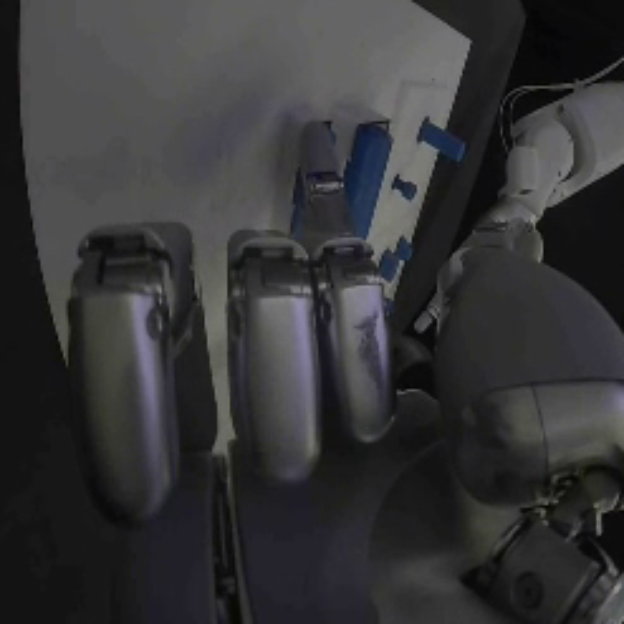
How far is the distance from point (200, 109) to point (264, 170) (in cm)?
4.7

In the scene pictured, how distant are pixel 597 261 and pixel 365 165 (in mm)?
1119

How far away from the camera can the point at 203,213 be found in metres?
0.143

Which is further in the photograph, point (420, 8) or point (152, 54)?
point (420, 8)

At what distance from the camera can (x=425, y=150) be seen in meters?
0.308

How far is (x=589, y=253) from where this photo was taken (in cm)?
85.7

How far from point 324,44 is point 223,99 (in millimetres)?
60

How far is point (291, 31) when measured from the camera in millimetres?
126

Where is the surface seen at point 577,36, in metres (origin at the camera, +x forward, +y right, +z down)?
(0.755, 0.917, -0.746)

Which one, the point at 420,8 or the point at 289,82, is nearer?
the point at 289,82

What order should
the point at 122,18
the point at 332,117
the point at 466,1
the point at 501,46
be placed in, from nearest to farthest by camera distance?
the point at 122,18, the point at 332,117, the point at 466,1, the point at 501,46

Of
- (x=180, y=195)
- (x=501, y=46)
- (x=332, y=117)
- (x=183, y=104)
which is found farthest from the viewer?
(x=501, y=46)

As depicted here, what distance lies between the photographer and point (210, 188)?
0.459 ft

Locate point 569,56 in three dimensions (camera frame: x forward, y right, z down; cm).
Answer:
(80.0, 89.8, -69.5)

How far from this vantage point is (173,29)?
3.58 inches

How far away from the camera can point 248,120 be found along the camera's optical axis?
0.136 meters

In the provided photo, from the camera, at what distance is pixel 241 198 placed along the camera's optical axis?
6.18 inches

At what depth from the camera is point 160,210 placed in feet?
0.413

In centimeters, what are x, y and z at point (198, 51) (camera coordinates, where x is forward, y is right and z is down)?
(10.2, -4.4, -6.8)

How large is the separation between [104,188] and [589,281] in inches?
48.81

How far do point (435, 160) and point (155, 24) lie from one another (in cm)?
34.7
